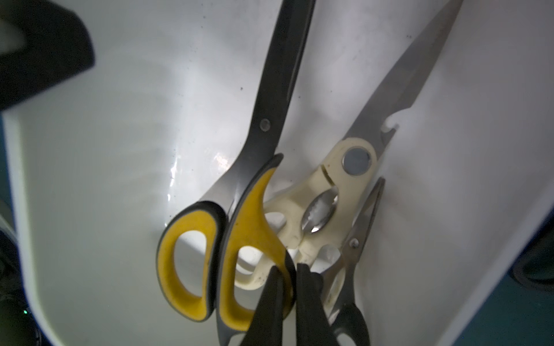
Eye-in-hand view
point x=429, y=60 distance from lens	10.4 cm
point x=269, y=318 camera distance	6.6 cm
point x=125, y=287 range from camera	11.7 cm
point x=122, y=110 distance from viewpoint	10.5 cm
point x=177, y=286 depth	9.4 cm
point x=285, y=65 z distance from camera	8.1 cm
